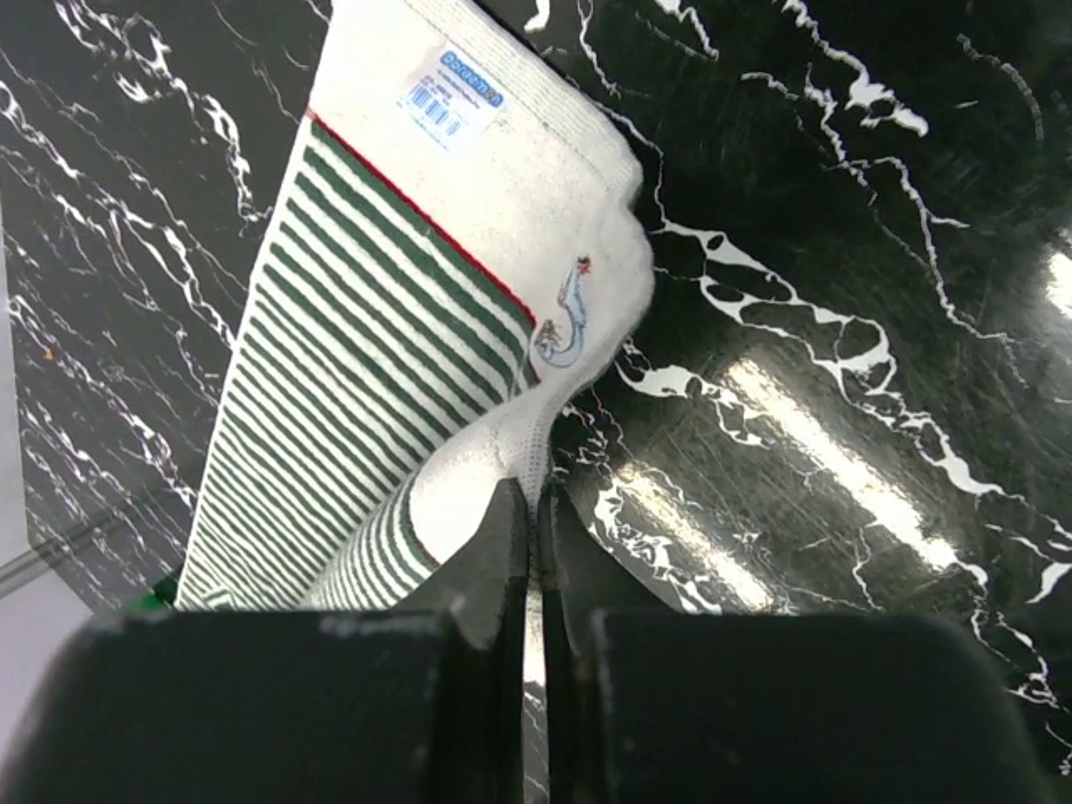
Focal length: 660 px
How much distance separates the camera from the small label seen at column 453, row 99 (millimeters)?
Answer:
268 millimeters
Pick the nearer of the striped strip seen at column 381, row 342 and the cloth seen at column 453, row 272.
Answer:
the cloth
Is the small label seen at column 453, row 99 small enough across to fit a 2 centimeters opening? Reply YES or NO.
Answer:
NO
